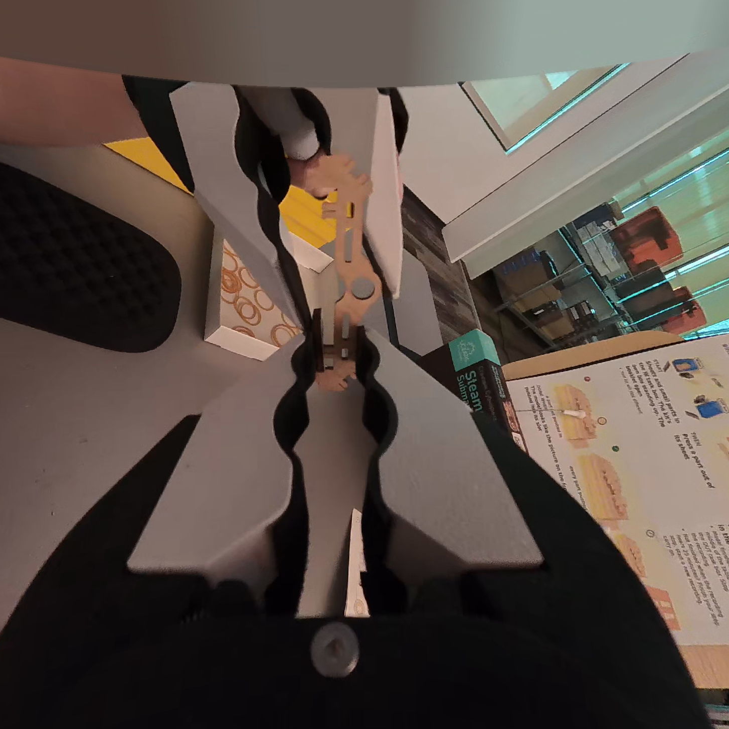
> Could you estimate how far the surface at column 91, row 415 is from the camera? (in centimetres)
29.0 centimetres.
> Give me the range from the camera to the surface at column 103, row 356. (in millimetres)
313 millimetres.
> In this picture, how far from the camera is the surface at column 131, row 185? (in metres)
0.402 metres.
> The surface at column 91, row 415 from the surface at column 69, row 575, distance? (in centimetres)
28.0 centimetres.
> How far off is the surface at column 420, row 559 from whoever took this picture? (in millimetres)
68 millimetres.
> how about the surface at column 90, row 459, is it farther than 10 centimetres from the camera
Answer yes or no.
Yes.
